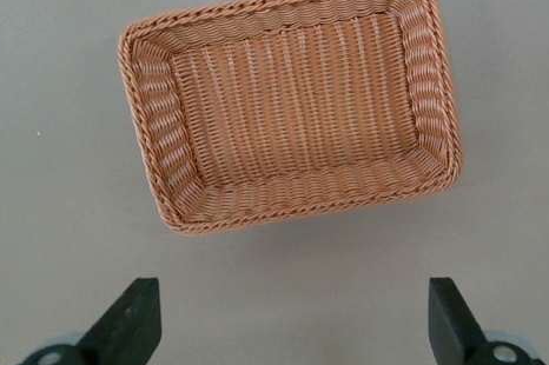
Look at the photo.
[INFO] camera-to-yellow basket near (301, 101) distance: 21.3 inches.
[INFO] in-hand camera vertical offset from the gripper axis to the yellow basket: Up: 1.8 inches.
